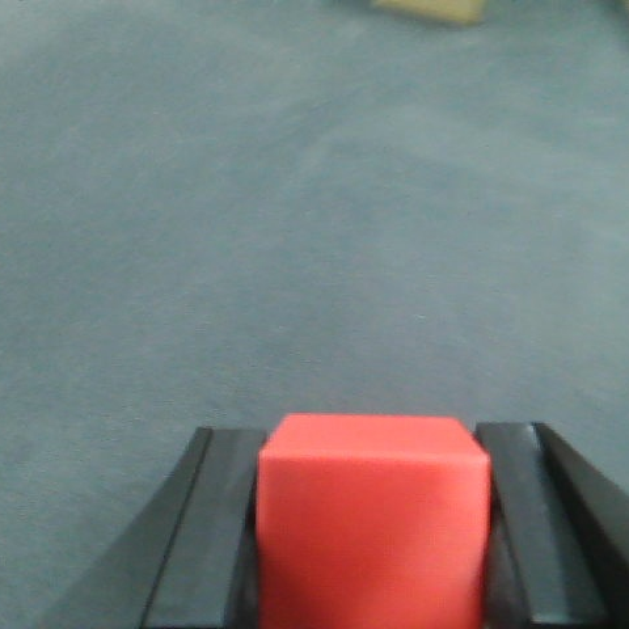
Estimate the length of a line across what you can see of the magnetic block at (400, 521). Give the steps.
Real size: about 3.3 cm
Opposite edges: (257, 521), (488, 521)
Size in the image = 488 - 257 = 231 px
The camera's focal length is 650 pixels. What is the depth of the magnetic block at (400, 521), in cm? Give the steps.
Distance from the camera = focal length * real size / size in the image = 650 * 3.3 / 231 = 9.3 cm
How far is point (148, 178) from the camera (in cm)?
49.4
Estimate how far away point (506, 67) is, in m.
0.631
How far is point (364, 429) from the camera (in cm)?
10.4
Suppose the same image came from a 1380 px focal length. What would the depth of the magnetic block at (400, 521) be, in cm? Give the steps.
Distance from the camera = focal length * real size / size in the image = 1380 * 3.3 / 231 = 19.7 cm
